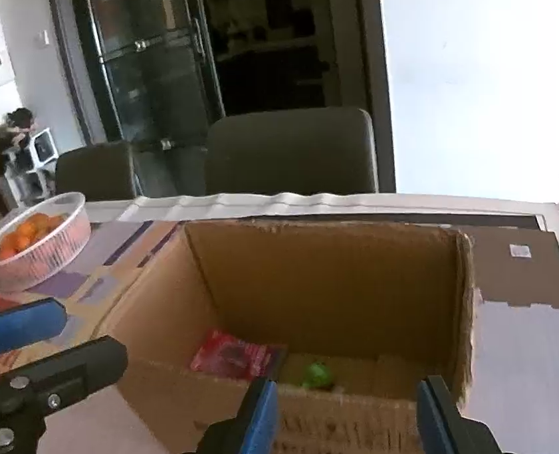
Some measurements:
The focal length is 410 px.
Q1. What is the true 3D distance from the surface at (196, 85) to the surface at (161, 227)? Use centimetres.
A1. 117.8

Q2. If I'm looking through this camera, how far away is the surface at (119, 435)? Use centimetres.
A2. 34.5

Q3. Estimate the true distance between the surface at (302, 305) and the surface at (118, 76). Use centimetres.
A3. 190.8

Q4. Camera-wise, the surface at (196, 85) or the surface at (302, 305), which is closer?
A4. surface at (302, 305)

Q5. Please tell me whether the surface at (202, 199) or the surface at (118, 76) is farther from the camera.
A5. surface at (118, 76)

